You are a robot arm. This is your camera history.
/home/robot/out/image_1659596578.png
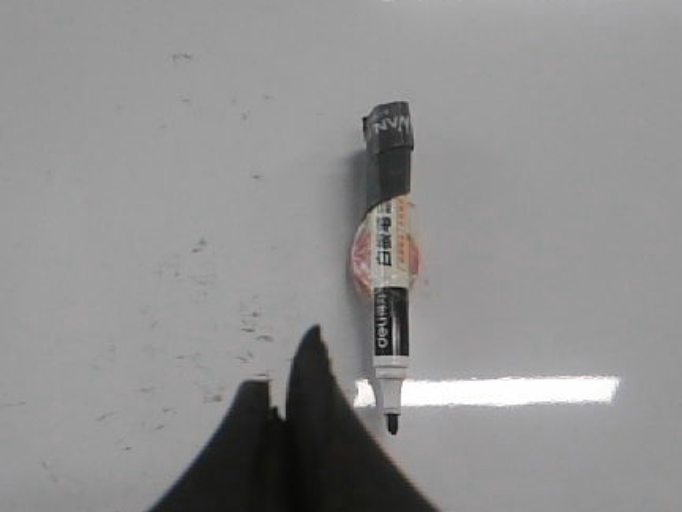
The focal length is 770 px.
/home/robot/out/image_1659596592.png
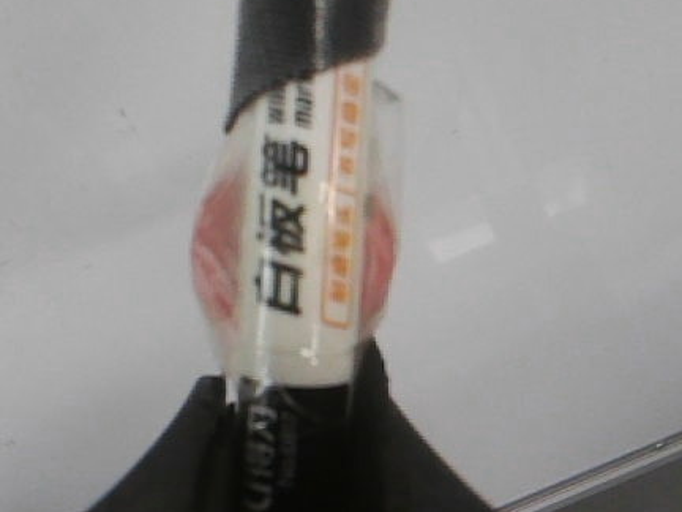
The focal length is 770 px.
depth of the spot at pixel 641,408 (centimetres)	38.3
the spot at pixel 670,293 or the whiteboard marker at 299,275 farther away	spot at pixel 670,293
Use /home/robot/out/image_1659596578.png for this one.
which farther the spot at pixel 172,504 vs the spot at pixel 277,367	spot at pixel 277,367
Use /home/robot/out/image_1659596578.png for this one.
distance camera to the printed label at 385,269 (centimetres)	31.3
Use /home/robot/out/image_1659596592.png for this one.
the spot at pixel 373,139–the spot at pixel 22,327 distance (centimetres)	20.8
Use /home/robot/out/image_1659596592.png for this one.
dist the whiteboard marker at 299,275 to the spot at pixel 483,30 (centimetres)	18.7
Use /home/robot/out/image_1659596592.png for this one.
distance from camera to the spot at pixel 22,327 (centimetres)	26.8
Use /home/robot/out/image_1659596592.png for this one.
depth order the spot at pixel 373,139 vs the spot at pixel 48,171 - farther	spot at pixel 48,171
